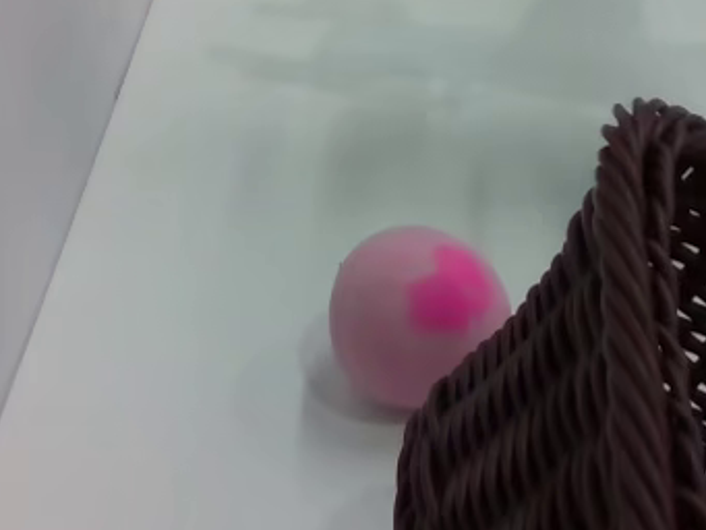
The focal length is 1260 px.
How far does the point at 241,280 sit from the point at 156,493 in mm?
109

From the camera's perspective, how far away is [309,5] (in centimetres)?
67.5

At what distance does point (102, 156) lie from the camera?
1.914ft

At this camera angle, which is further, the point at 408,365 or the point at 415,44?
the point at 415,44

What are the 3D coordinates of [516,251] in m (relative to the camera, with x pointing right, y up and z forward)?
(0.067, 0.006, 0.519)

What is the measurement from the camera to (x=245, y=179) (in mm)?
566

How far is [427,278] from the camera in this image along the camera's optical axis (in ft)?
1.40

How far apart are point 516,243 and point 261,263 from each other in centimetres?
10.6

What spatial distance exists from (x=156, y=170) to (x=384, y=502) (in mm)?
215

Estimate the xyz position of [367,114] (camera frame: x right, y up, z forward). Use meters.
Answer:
(0.007, 0.072, 0.597)

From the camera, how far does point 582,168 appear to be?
55.8cm

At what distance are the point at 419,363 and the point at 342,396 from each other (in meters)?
0.05

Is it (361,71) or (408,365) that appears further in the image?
(361,71)

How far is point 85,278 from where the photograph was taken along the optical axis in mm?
521

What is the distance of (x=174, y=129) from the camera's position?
1.960 feet

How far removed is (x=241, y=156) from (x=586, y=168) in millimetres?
157

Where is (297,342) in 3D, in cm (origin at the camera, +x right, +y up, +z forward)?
(-2.2, -3.0, 48.7)

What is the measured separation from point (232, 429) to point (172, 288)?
0.269 feet

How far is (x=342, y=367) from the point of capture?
1.471 ft

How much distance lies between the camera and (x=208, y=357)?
1.590 feet
